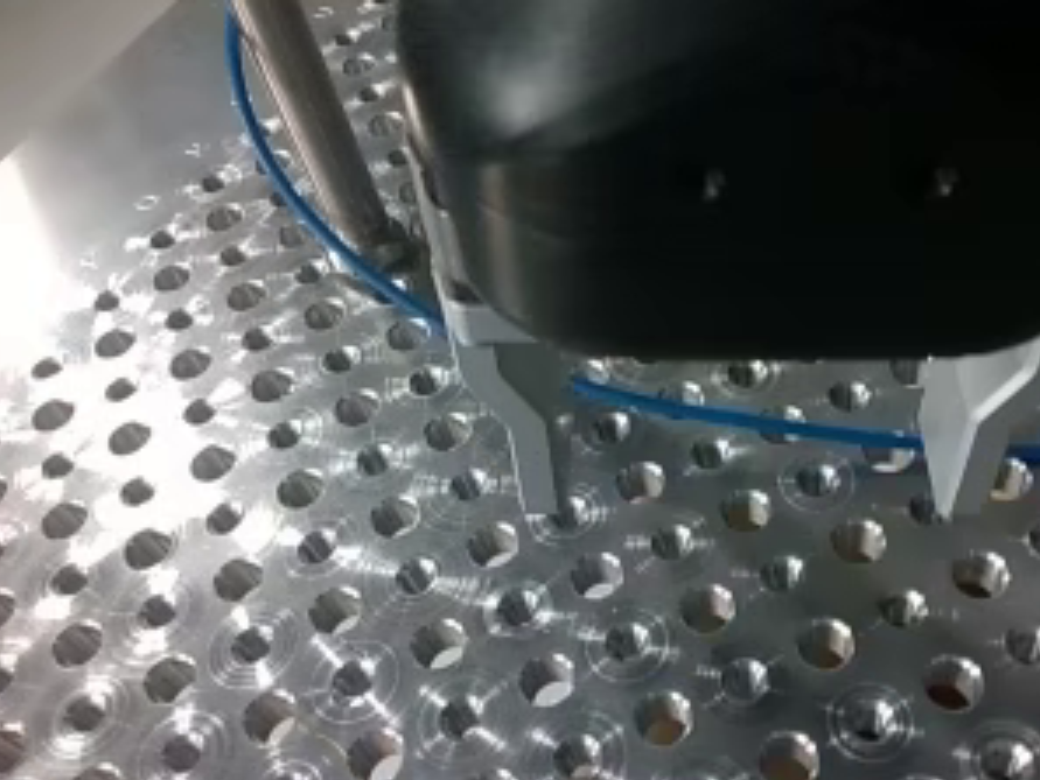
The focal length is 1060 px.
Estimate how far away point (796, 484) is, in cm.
18.8
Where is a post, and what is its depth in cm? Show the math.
Location: (320, 134)
Endpoints: (292, 141), (343, 118)
Apparent size = √((343 − 292)² + (141 − 118)²) = 56 px
Actual size ≈ 1.1 cm
Depth = focal length × actual size ÷ apparent size = 1060 × 1.1 ÷ 56 = 20.8 cm
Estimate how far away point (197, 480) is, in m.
0.202
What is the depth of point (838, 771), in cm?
15.7
